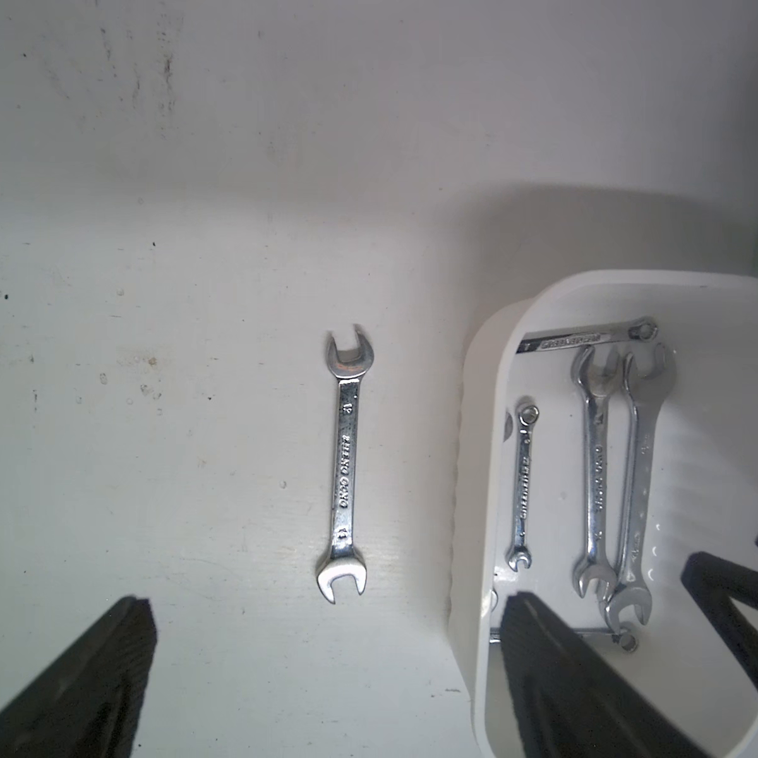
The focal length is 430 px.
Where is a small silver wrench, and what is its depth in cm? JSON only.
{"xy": [597, 383], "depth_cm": 26.0}
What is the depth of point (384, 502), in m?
0.26
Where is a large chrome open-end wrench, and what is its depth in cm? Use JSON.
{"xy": [647, 390], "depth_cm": 26.3}
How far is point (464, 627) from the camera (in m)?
0.23
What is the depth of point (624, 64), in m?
0.24
